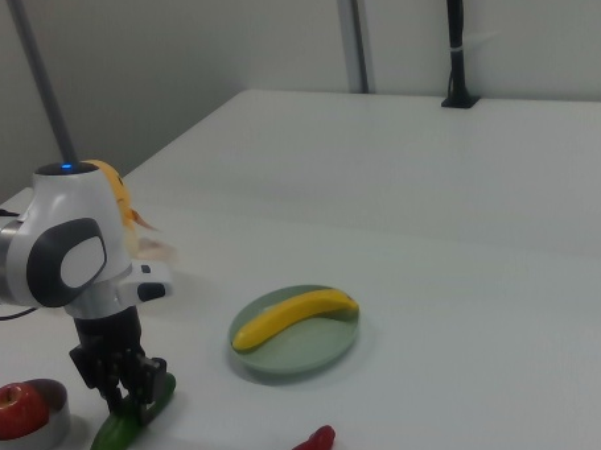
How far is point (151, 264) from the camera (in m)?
0.996
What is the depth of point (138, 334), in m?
0.999
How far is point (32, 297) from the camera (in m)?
0.828
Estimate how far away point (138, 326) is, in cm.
100.1
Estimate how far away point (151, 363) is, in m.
0.997
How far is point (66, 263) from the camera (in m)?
0.833
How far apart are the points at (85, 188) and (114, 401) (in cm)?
32.4
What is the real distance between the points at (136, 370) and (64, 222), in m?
0.240
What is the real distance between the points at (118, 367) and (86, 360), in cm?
7.3
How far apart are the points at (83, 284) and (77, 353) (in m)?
0.214
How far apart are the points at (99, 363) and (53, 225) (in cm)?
24.0
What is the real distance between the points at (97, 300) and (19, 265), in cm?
13.4
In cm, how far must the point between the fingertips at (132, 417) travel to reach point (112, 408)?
2.9
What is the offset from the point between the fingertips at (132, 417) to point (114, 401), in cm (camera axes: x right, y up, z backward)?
-2.3, 2.2, 0.4
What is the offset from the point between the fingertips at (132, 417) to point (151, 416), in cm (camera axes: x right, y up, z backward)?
2.9, 0.5, 1.8
